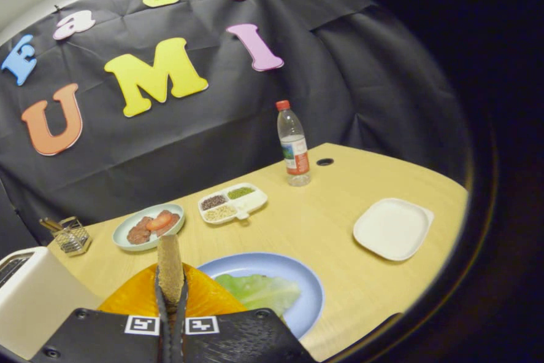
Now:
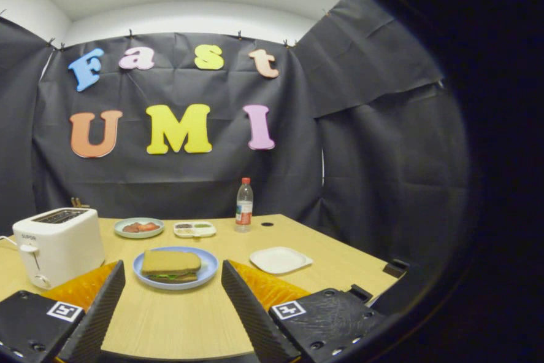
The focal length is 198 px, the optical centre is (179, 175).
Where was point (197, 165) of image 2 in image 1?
[197, 110]
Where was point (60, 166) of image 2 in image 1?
[32, 177]
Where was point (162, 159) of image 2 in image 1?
[148, 118]
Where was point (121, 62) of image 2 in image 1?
[55, 35]
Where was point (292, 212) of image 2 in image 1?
[333, 137]
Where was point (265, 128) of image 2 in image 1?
[263, 45]
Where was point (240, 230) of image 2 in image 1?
[298, 182]
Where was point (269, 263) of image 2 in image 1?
[386, 237]
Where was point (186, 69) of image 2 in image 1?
[137, 13]
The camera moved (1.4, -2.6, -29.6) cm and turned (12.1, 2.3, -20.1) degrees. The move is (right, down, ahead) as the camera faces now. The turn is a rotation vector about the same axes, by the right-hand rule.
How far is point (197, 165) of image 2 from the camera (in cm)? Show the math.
Same point in image 1: (197, 110)
Lens distortion: too large to triangulate
Depth by eye ≈ 106.8 cm
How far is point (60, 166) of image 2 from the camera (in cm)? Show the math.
Same point in image 1: (32, 177)
Lens distortion: too large to triangulate
Depth by eye ≈ 98.6 cm
